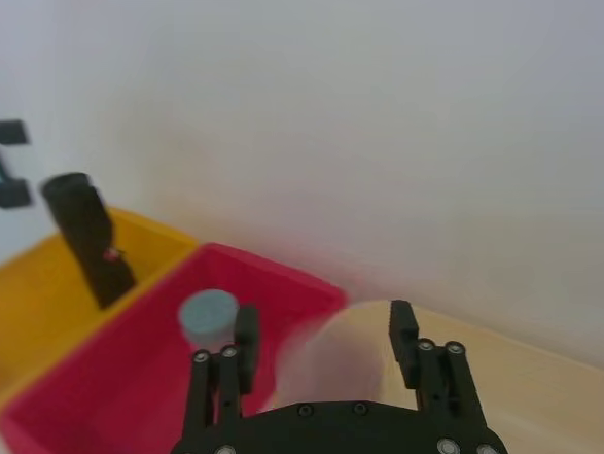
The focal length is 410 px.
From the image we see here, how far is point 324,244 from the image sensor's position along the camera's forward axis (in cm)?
45.0

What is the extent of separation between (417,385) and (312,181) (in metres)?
0.290

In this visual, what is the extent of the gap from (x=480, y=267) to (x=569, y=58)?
171mm

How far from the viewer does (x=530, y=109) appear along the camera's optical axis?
9.85 inches

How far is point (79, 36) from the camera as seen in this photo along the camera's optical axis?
49.6 centimetres

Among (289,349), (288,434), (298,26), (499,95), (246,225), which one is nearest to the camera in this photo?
(288,434)

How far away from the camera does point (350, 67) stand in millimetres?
316

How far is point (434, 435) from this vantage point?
4.02 inches

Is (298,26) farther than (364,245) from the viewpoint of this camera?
No

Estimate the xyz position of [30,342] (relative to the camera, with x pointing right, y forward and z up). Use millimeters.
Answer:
(-309, 460, -131)

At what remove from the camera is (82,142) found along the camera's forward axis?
2.055 ft

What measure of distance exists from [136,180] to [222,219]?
0.167m

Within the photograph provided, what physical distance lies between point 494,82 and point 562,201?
0.302ft

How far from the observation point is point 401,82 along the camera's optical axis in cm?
29.5

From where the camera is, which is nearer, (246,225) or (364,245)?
(364,245)

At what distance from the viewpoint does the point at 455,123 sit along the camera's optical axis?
285mm

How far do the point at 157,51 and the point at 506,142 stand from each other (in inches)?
14.31

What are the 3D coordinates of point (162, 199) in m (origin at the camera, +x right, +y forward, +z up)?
(-0.204, 0.591, 0.041)

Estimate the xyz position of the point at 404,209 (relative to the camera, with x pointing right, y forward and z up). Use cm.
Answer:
(9.1, 35.5, 1.5)

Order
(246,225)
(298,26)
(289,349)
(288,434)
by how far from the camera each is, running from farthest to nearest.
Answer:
1. (246,225)
2. (289,349)
3. (298,26)
4. (288,434)

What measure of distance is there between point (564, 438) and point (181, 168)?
0.482 meters

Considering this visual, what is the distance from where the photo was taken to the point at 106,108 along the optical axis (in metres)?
0.543

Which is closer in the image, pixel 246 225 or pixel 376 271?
pixel 376 271
